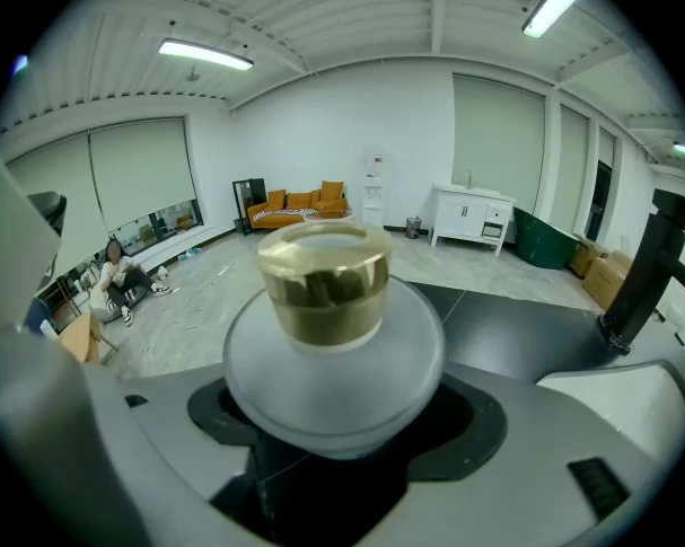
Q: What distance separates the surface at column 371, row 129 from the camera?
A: 208 cm.
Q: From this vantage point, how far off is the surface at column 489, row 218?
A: 172 cm.
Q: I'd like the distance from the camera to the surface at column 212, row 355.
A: 91 cm.
